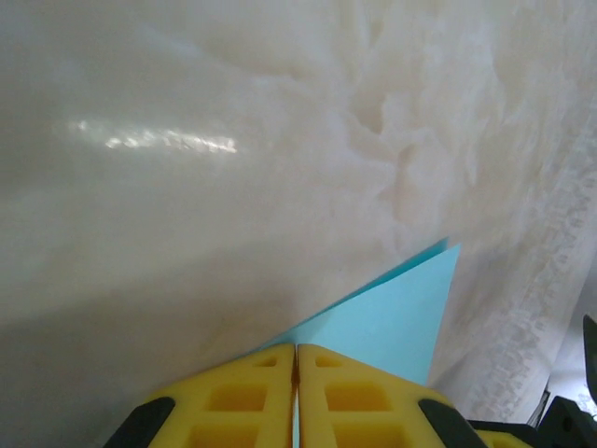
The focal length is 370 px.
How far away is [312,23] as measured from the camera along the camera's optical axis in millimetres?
68

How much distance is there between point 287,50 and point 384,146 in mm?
39

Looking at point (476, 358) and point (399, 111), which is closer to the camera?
point (399, 111)

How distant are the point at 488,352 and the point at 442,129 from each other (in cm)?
18.5

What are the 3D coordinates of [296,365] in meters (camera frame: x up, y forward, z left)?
(-0.031, 0.083, -0.001)

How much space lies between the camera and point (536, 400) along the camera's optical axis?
0.518 metres

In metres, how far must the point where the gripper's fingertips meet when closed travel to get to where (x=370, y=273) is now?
0.034

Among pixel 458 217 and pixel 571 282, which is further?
pixel 571 282

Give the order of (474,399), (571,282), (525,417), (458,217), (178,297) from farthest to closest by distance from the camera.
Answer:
1. (525,417)
2. (571,282)
3. (474,399)
4. (458,217)
5. (178,297)

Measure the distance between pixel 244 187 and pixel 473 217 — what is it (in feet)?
0.384

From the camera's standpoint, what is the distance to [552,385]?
582 millimetres

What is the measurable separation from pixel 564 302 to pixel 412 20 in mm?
454

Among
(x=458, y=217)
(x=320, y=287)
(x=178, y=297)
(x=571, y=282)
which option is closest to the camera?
(x=178, y=297)

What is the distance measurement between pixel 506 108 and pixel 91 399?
0.160 meters

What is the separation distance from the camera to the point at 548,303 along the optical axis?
34.2 cm

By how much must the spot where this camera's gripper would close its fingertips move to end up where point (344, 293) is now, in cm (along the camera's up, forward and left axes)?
(1.6, 0.8, -1.4)

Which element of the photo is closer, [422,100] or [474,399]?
[422,100]

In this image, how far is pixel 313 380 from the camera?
7.1 centimetres

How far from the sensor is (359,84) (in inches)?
3.22

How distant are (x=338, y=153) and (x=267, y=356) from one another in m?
0.048

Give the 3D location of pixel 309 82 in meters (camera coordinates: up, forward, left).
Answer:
(0.028, 0.072, -0.003)

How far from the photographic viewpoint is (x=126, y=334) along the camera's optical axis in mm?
61

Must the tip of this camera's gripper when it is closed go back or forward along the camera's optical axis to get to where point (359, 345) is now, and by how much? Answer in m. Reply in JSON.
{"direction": "forward", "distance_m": 0.023}

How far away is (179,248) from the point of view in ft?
0.208

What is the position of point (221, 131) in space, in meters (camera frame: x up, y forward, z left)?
(0.016, 0.062, 0.012)

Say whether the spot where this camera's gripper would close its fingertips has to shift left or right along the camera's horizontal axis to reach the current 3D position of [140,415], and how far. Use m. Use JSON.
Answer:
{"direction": "left", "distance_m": 0.025}

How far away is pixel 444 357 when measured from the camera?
179mm
